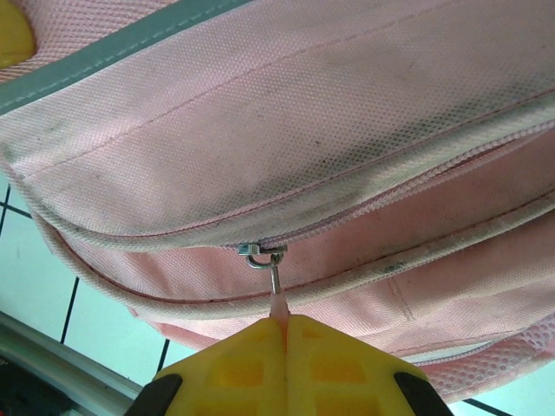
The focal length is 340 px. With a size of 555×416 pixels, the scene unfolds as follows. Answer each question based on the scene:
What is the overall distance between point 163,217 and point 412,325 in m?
0.098

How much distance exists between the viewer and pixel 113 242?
0.370ft

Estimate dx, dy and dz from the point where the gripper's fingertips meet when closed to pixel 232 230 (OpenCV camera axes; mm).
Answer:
(-16, -29, 12)

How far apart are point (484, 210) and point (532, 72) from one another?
0.136 feet

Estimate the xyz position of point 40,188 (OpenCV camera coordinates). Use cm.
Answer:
(-8.1, -0.8, 11.6)

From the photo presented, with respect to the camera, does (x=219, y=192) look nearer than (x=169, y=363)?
Yes

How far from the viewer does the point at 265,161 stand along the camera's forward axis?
0.098 meters

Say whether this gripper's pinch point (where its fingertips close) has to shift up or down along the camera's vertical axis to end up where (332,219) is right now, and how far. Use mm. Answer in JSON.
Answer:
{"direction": "up", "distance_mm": 32}

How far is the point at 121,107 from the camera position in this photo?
0.339 ft

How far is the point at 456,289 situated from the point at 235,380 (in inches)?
3.39

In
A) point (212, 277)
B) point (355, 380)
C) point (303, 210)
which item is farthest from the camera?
point (212, 277)

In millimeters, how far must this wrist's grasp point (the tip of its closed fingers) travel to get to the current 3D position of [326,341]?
21

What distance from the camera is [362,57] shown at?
9.0 centimetres

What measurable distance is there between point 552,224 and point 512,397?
0.518 ft

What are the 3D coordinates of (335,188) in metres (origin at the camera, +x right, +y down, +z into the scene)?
(0.016, -0.006, 0.094)

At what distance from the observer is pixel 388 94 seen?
9.0cm

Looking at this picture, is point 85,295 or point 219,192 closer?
point 219,192

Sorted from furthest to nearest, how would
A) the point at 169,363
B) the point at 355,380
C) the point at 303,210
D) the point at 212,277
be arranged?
the point at 169,363, the point at 212,277, the point at 303,210, the point at 355,380

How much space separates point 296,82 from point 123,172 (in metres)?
0.060

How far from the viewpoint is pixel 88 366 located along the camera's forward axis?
0.980ft

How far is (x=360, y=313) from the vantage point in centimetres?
12.5

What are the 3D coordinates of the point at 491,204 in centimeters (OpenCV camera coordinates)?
(6.7, -0.2, 10.7)

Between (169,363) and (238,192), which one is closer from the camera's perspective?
(238,192)

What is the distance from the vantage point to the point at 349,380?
63 mm

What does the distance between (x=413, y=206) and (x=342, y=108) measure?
0.139 feet

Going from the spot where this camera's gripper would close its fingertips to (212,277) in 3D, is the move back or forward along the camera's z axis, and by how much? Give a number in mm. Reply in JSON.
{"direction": "forward", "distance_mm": 29}

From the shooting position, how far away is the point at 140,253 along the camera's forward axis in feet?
0.395
